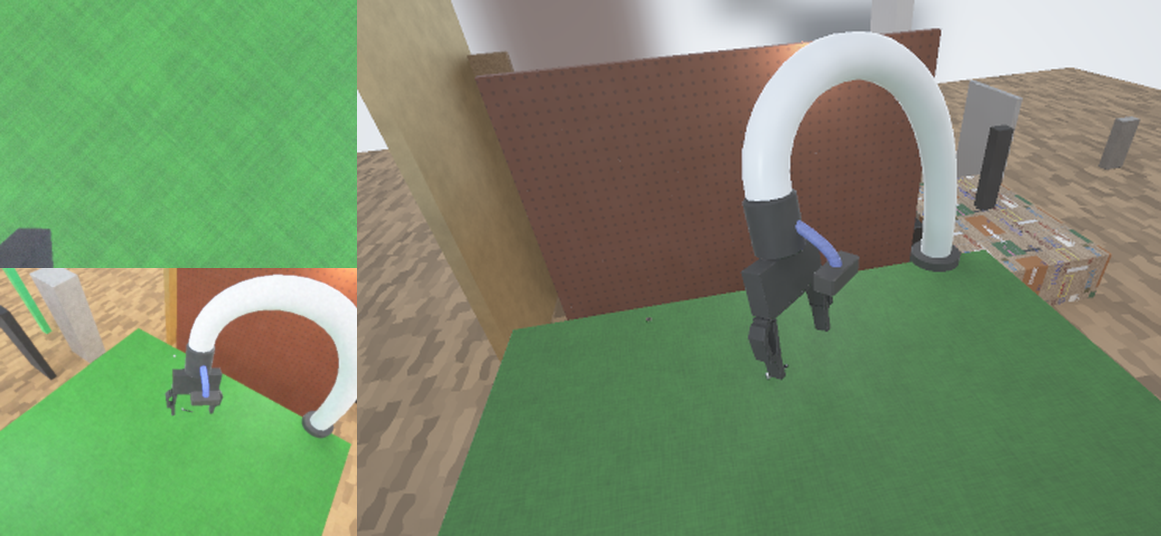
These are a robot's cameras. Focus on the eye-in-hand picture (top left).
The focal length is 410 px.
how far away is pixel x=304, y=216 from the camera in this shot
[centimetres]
The camera is 18.0 cm from pixel x=304, y=216.
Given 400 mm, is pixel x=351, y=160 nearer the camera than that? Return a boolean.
True
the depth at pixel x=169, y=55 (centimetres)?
Looks like 17.9 cm.
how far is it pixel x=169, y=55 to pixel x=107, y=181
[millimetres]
Straight line: 61 mm.
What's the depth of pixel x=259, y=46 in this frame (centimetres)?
About 17.9 cm from the camera.
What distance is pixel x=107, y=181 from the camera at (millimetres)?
180 mm or so.
